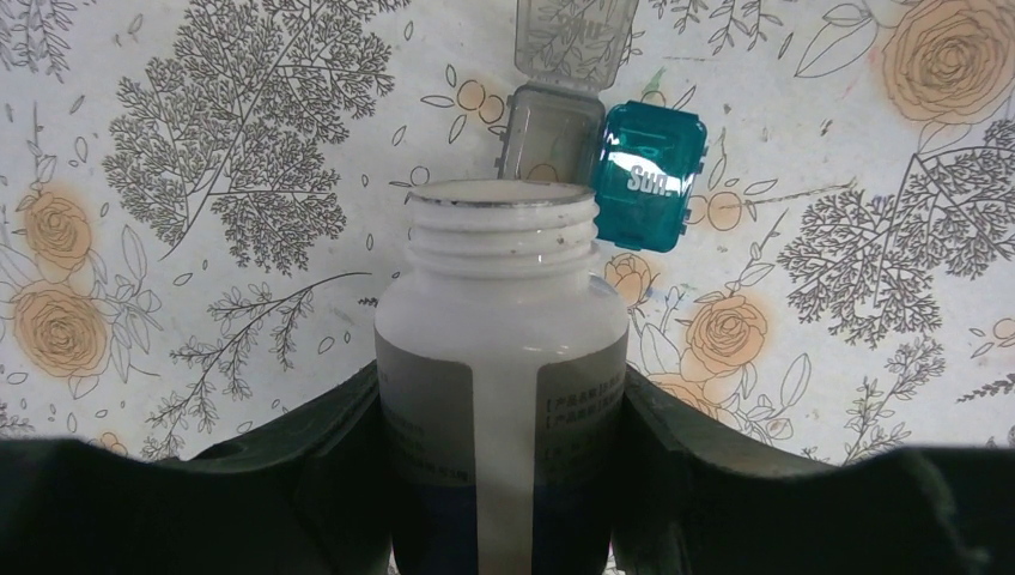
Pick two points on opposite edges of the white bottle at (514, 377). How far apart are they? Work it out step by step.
Real span: about 4.5 cm
Opposite edges: (381, 377), (623, 377)
Span in the image = 623 - 381 = 242 px
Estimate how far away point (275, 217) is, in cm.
18.3
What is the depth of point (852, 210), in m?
0.166
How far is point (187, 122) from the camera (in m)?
0.178
